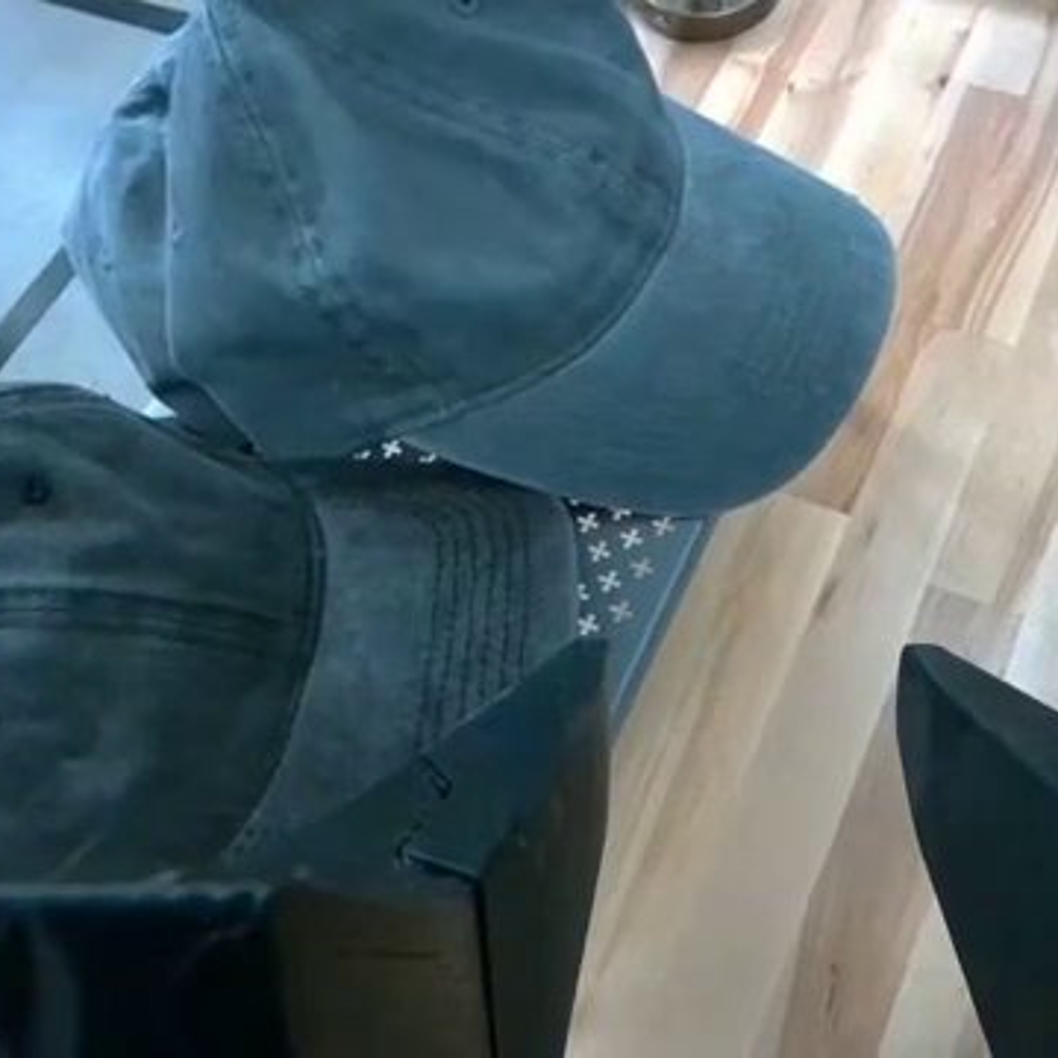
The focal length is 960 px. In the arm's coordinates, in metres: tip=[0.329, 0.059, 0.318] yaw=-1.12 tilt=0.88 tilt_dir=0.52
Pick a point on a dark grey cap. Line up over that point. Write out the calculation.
Dark grey cap: pixel (22, 618)
Spot straight below the gripper: (769, 978)
Gap right in the image ~ -0.184 m
Gap up in the image ~ 0.063 m
Image right, in the arm's axes = (cos(yaw), sin(yaw)) = (cos(-1.12), sin(-1.12)) = (0.436, -0.900)
Image up, in the arm's axes = (-sin(yaw), cos(yaw)) = (0.900, 0.436)
Move = gap right * image right + gap up * image up = -0.184 * (0.436, -0.900) + 0.063 * (0.900, 0.436) = (-0.024, 0.193) m
Target = tip + move = (0.329, 0.059) + (-0.024, 0.193) = (0.305, 0.252) m
Length of the move = sqrt((-0.024)**2 + 0.193**2) = 0.194 m
Lined up before the move (within 0.02 m)? 0.194 >= 0.02, so no
